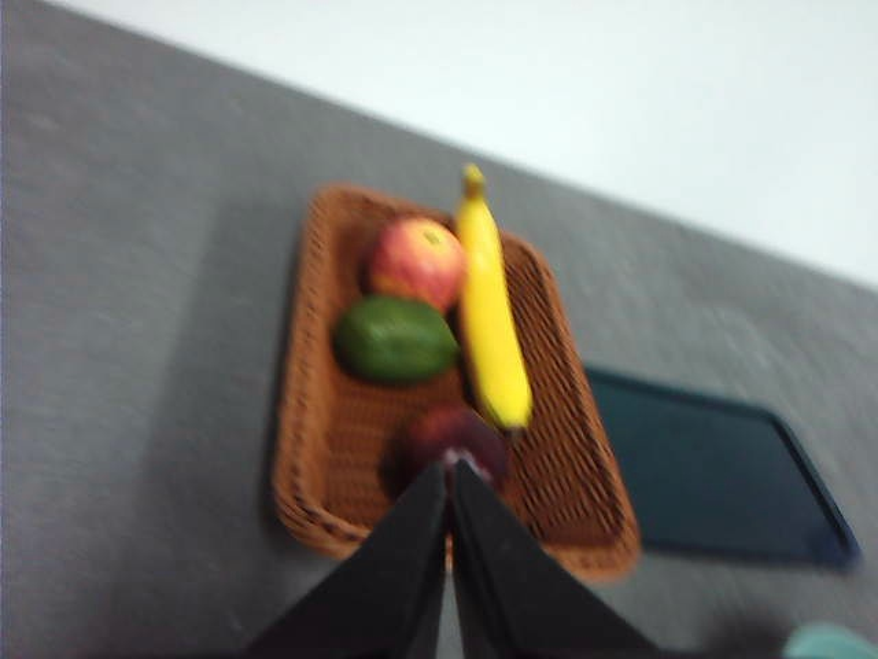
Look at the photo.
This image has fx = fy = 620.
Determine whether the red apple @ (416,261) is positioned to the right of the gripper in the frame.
no
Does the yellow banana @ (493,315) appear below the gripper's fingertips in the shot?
No.
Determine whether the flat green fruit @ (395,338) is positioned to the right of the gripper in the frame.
no
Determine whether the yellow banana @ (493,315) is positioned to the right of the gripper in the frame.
yes
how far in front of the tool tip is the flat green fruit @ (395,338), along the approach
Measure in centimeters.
Counting only the direction the gripper points, the flat green fruit @ (395,338) is ahead of the jaw tips by 24.8 cm.
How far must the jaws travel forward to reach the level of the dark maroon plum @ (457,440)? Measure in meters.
The dark maroon plum @ (457,440) lies ahead of the gripper tips, along the gripper axis, by 0.186 m.
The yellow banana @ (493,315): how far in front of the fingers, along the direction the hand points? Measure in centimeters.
Depth-wise, along the approach, the yellow banana @ (493,315) lies in front of the fingers by 31.4 cm.
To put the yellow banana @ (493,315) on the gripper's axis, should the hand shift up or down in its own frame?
For pointing at the yellow banana @ (493,315), the required vertical shift in the end effector's frame is down.
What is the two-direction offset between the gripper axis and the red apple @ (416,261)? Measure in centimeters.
In the end effector's frame, pointing the fingers straight at the red apple @ (416,261) calls for a shift of 2.3 cm left and 3.2 cm down.
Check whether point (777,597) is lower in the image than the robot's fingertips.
Yes.
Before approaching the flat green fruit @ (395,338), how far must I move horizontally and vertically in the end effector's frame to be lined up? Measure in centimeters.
The alignment correction needed for the flat green fruit @ (395,338) in the gripper's own frame is 3.4 cm left and 6.6 cm down.
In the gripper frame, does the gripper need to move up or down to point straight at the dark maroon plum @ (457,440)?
For pointing at the dark maroon plum @ (457,440), the required vertical shift in the gripper frame is down.
